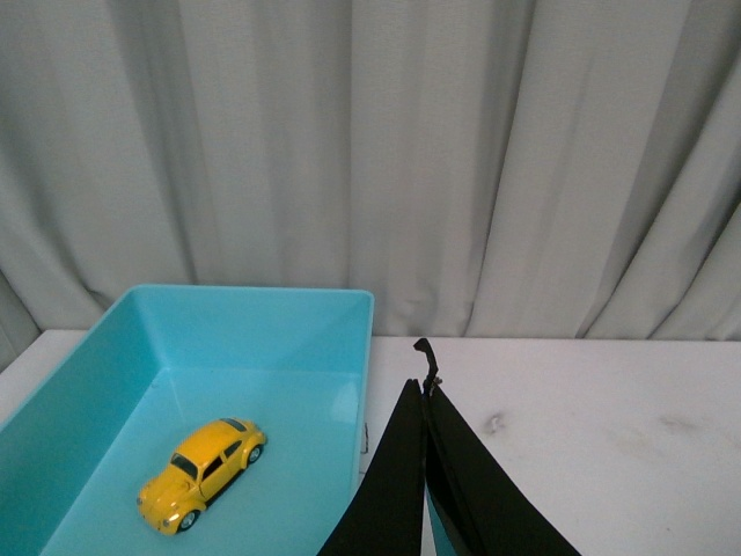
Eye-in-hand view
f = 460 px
Before I do anything, I need to know how wide the car is. Roughly is fine.

5cm

How distant is the plain turquoise box near <178, 358> from the car near <227, 445>? Roughly is fine.

16cm

